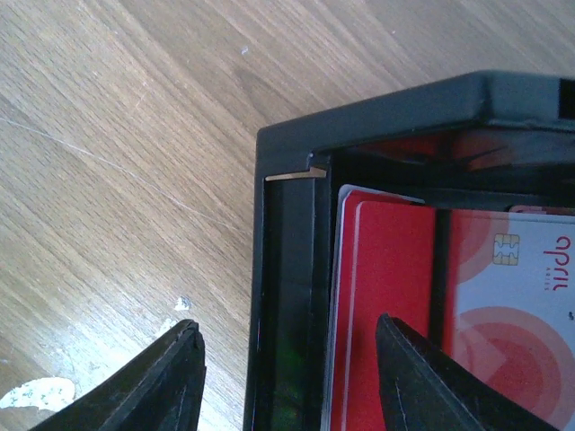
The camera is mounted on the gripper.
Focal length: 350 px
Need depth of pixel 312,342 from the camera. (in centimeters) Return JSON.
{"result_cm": 9.0}
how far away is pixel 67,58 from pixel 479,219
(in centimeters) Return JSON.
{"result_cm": 16.2}
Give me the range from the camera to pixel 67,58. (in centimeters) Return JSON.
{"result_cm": 13.1}
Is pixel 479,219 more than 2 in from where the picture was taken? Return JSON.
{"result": true}
